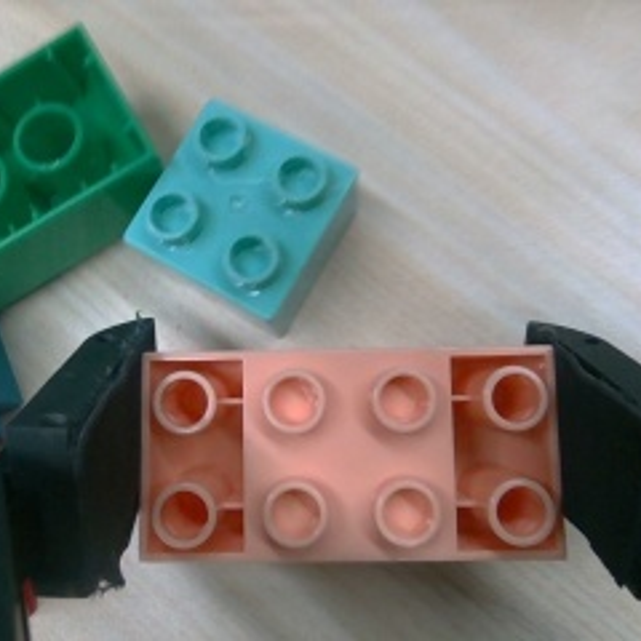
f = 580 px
The physical width of the salmon-pink two-by-four brick @ x=353, y=463 comes out to 28 mm.
Based on the photo, the length of the salmon-pink two-by-four brick @ x=353, y=463 is estimated at 59 mm.
The scene depth at the green brick @ x=12, y=166 is 108 mm.
The camera is separated from the salmon-pink two-by-four brick @ x=353, y=463 by 80 mm.
